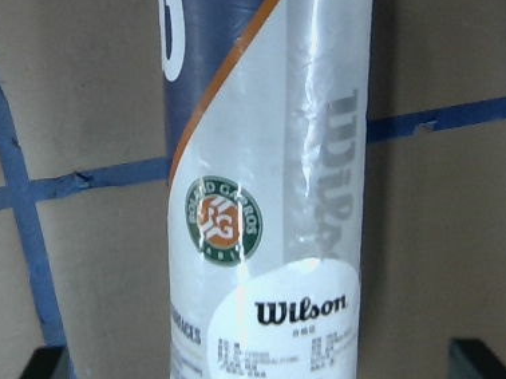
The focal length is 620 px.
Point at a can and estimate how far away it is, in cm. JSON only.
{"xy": [265, 2], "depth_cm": 18.7}
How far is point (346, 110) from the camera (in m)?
0.200
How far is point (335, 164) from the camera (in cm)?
20.2
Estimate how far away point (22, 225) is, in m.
0.272
